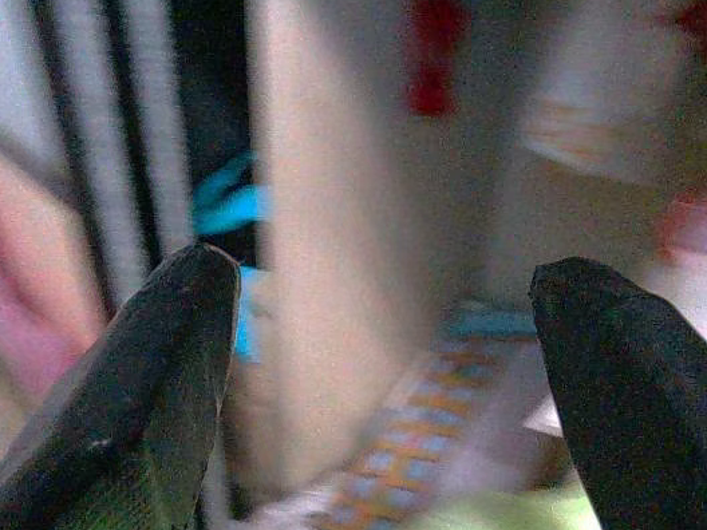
does the point at (631, 403) sit closer to the lens than the point at (233, 277) does
(Y/N)
Answer: Y
How far does the point at (437, 388) lie from the point of view of this shot? No need to be exact. Spell it out.
Answer: thirty-one inches
what depth is the point at (196, 337) at
No need to be exact. Spell it out.
Answer: three inches
How far into the scene is the point at (383, 370), counting from the camera? No need to be exact. Spell it out.
Answer: thirty-one inches
Where along the depth axis is the point at (170, 307), counting from the camera? No need to be exact. Spell it out.
Answer: three inches
depth of the point at (438, 249)
No need to be exact. Spell it out.
Answer: thirty-one inches
how far is the point at (196, 337) from the point at (631, 403) in real life
No need to be exact. Spell it out.
Answer: two inches
How far apart are the point at (438, 249) and the point at (383, 370) in real space, point to point? No need to be exact. Spell it out.
Answer: eight inches
